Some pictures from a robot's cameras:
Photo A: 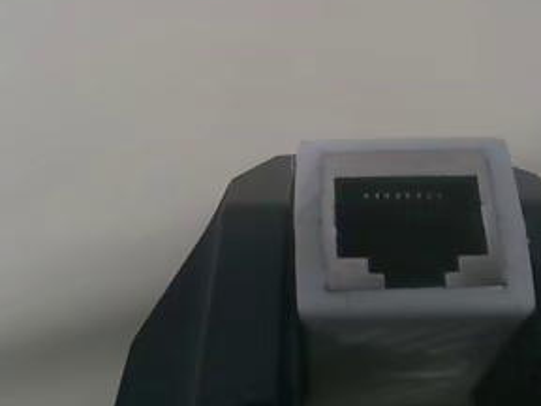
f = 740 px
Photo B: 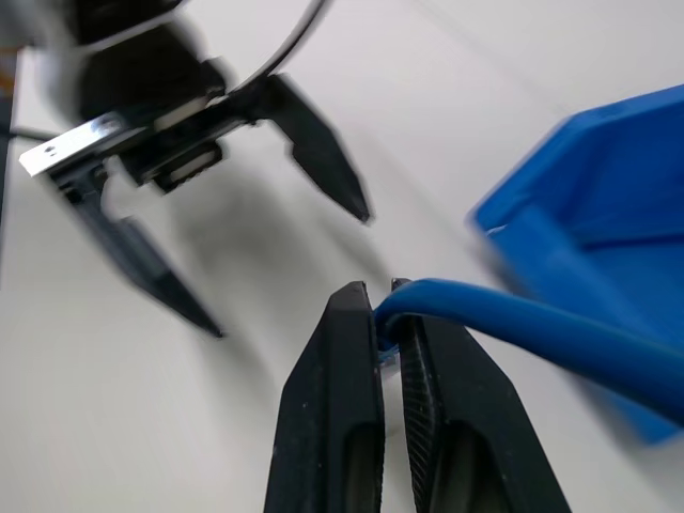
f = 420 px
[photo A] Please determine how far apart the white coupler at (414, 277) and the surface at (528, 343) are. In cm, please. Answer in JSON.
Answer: {"result_cm": 1.2}
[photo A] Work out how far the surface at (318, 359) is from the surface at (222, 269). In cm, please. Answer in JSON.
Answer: {"result_cm": 1.5}
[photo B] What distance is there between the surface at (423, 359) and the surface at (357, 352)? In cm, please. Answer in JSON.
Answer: {"result_cm": 1.1}
